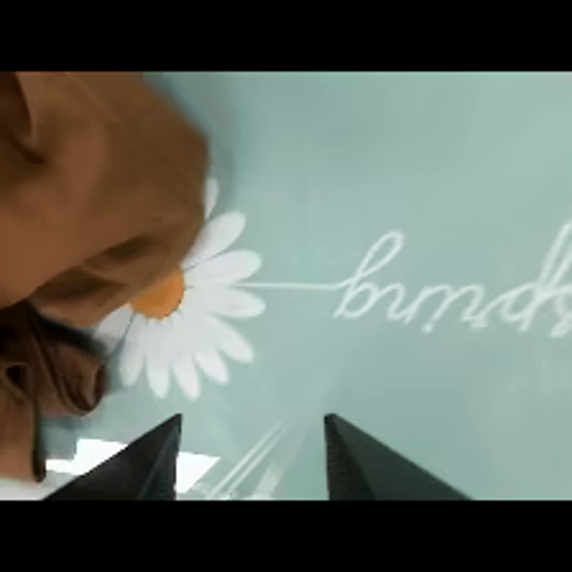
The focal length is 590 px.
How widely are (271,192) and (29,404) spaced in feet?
0.614

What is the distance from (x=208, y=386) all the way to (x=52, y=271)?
10.9cm

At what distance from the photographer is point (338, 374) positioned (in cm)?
27.7

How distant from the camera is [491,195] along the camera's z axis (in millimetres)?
228

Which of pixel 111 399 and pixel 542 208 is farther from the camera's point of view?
pixel 111 399

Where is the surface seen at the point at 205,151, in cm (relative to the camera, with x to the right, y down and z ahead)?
(-2.0, -7.6, 26.7)

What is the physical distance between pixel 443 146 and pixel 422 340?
0.266ft

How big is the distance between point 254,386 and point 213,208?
9.2 cm

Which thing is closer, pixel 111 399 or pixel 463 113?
pixel 463 113

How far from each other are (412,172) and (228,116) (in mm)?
86

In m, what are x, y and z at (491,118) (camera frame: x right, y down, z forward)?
(0.092, -0.075, 0.222)

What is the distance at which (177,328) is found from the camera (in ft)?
1.015

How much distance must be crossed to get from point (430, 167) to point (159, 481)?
162 mm

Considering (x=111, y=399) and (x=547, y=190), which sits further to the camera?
(x=111, y=399)

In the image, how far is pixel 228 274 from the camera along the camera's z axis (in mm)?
288

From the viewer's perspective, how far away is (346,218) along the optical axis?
0.838 feet

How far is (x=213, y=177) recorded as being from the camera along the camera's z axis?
27.6 centimetres

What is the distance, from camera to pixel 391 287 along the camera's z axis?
25.5 cm

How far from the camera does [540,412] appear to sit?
0.242 meters

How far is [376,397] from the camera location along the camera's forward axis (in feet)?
0.892

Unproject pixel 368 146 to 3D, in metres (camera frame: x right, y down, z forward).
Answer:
(0.050, -0.071, 0.243)
